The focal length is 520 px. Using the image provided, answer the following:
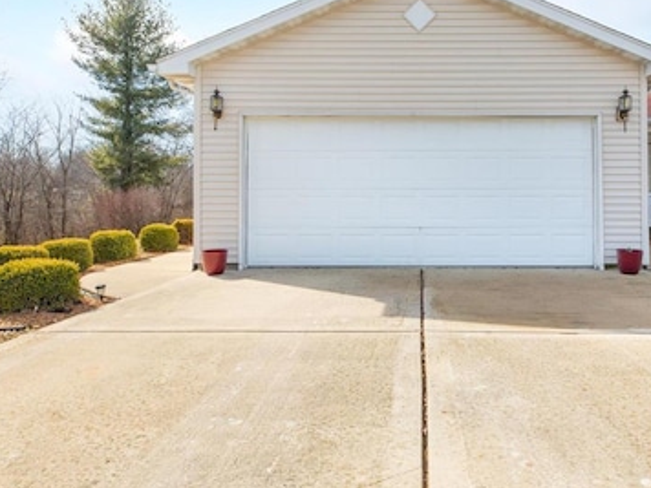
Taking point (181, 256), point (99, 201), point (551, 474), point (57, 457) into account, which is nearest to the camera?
point (551, 474)

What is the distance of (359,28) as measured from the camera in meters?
7.69

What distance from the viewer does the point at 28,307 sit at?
20.6ft

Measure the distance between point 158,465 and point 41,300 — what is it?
407 centimetres

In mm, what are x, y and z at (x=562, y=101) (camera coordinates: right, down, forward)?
(3579, -2150, 7219)

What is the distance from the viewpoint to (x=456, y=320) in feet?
16.4

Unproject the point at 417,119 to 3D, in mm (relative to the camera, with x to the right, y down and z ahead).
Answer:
(1419, -1901, 7672)

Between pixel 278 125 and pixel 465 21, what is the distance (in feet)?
10.8

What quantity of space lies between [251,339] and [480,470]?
2.76 metres

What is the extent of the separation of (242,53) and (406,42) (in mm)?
2505

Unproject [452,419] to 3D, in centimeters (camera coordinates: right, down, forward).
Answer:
(75, 100, 303)

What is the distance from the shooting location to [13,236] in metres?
18.3

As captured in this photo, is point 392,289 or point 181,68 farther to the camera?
point 181,68

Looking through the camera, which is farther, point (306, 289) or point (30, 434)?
point (306, 289)

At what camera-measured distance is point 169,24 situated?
2001 centimetres

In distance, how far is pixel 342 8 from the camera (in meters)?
7.69

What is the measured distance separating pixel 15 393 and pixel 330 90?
545cm

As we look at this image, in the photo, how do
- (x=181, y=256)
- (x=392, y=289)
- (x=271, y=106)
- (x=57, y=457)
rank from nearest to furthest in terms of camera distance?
1. (x=57, y=457)
2. (x=392, y=289)
3. (x=271, y=106)
4. (x=181, y=256)

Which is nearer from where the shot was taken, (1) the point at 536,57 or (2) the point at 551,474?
(2) the point at 551,474

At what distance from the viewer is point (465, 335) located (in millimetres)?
4549

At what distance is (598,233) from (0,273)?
754cm

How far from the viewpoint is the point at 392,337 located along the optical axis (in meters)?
4.64

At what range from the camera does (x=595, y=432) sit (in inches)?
108
